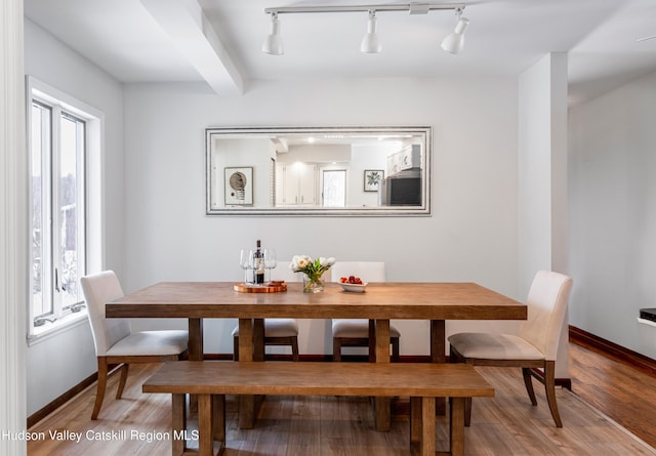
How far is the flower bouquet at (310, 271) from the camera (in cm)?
268.0
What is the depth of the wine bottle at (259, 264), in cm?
279.1
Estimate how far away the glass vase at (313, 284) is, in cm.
268.9
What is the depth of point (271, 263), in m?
2.743
